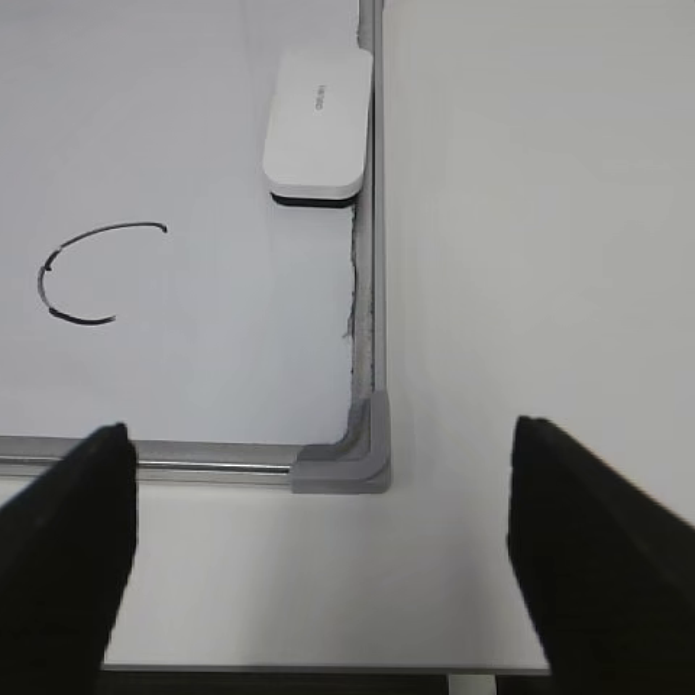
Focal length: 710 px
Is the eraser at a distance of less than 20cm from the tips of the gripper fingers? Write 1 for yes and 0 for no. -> 0
